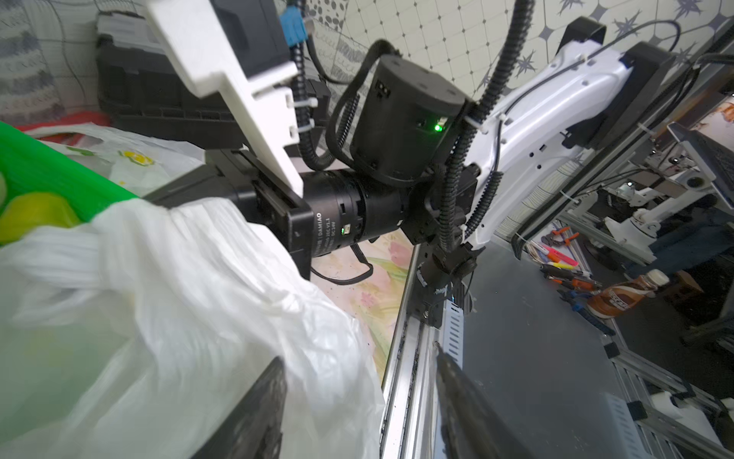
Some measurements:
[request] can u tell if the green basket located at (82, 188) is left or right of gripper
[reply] Left
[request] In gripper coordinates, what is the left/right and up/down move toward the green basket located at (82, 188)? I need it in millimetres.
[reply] Left: 362 millimetres and down: 25 millimetres
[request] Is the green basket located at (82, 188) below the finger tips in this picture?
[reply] No
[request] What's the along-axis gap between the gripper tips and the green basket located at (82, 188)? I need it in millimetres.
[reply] ~255 millimetres
